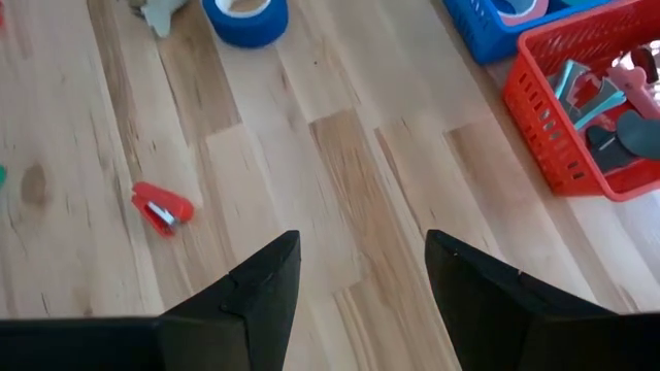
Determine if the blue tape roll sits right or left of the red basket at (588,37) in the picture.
left
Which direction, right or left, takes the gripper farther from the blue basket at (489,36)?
left
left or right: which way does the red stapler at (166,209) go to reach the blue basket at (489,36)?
right
